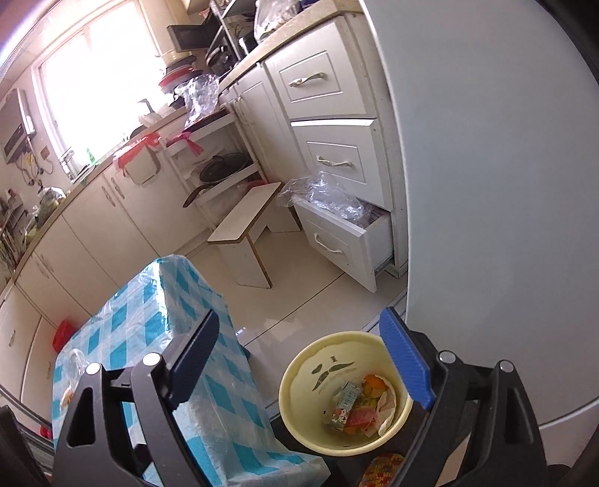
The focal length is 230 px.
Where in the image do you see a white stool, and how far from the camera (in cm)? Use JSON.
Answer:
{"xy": [247, 221], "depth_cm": 78.9}

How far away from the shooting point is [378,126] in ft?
1.238

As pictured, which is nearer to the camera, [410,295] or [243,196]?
[410,295]

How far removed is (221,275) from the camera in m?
1.042

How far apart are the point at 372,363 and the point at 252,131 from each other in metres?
0.947

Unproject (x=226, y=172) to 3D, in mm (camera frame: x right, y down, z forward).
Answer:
(-352, -383, 1026)

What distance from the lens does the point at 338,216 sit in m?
0.562

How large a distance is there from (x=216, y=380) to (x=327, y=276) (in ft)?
1.938

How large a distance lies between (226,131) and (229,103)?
22.6 centimetres

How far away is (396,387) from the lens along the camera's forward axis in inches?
14.79

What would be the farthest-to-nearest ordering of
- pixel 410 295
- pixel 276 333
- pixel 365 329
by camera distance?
pixel 276 333
pixel 365 329
pixel 410 295

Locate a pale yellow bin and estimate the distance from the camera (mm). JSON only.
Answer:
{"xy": [344, 397], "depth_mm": 441}

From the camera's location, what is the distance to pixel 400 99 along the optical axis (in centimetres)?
16.0

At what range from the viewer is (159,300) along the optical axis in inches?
13.40

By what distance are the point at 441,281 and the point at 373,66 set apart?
0.382 metres

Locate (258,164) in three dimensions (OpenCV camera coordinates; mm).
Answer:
(-200, -421, 1050)

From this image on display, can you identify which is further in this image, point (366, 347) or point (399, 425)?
point (366, 347)

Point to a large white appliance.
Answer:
[505, 187]

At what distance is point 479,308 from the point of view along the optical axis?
8.60 inches

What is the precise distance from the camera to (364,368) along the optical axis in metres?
0.461
